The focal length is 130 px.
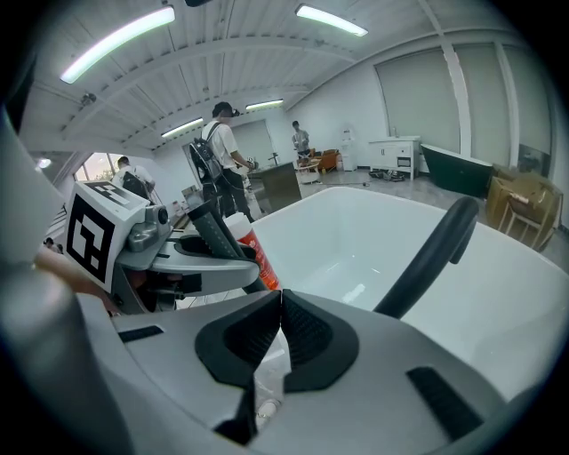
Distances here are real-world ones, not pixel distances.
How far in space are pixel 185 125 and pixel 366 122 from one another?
4.70 meters

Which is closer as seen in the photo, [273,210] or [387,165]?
[273,210]

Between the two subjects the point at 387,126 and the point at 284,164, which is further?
the point at 387,126

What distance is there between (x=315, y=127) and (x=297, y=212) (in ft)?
15.55

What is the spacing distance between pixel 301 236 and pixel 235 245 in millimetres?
715

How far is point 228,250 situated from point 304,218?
72.7cm

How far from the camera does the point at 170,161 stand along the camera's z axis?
3886 millimetres

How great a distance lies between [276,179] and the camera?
1.64 meters

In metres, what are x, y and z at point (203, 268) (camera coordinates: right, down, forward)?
(-0.071, 0.038, 0.106)

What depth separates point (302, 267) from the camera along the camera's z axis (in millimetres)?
853

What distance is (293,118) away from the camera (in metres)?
4.58

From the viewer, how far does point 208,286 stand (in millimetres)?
111

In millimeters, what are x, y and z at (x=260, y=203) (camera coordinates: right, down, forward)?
(-383, -386, 2246)

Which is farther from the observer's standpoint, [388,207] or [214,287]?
[388,207]

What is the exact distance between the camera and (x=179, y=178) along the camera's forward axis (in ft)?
13.90

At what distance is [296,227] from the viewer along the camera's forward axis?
81.9 cm

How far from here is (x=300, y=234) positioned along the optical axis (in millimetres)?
830

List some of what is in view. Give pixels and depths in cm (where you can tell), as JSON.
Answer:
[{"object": "white bathtub", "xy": [356, 231], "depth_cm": 79.5}, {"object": "black curved pipe", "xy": [431, 257]}]
